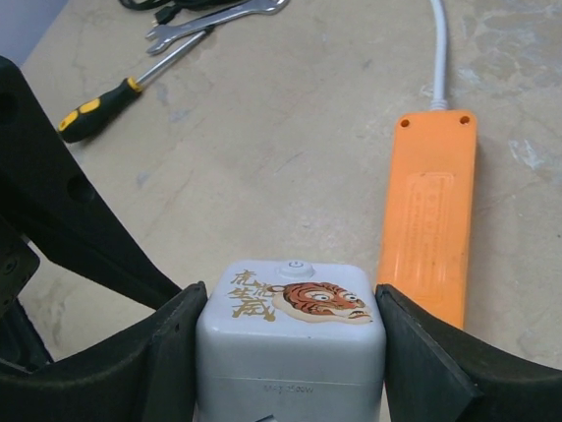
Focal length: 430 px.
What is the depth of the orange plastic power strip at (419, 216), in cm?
24.8
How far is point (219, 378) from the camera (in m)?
0.119
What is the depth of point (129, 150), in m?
0.430
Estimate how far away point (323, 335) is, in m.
0.118
